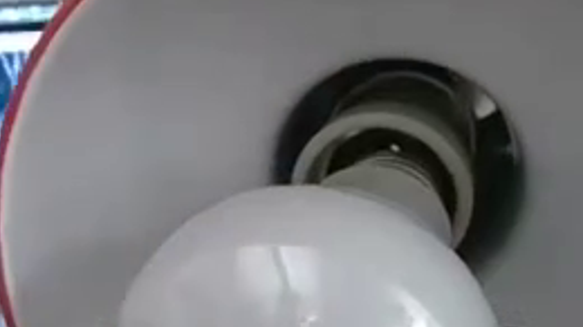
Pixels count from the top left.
Which is the more distant of the surface at 32,14 and the surface at 21,160? Tell me briefly. -> Probably the surface at 32,14.
Give me the range from the camera to the surface at 75,162. [centimeters] Tell me briefly. -> The depth is 15cm.
the depth at the surface at 117,25, in centimeters? Tell me briefly. -> I'd say 14cm.
Distance from the surface at 75,162 to the surface at 189,290, in centimeters? Tell me briefly. -> Close to 7cm.
At what distance from the camera does the surface at 395,263 appear, in centimeters? Tell me briefly. -> 10cm or so.
In terms of distance from the camera, by what margin does the surface at 151,63 exceed the surface at 189,290, in centimeters? Tell me briefly. -> It's 5cm deeper.
How far from the surface at 395,263 is the surface at 21,160, in centimeters? Tell me briefly. -> About 8cm apart.
